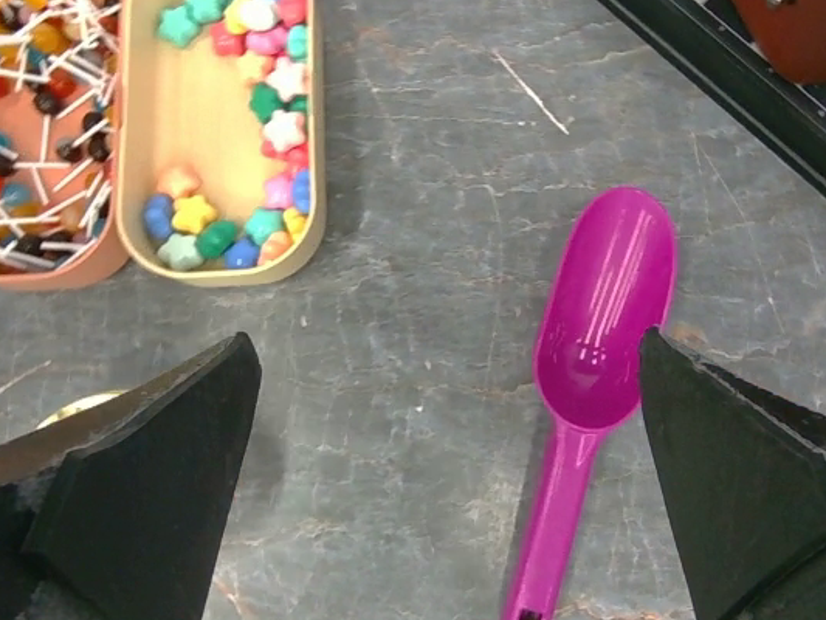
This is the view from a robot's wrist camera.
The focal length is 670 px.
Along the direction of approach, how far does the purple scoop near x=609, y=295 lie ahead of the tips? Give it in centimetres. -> 12.4cm
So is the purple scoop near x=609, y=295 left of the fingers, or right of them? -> right
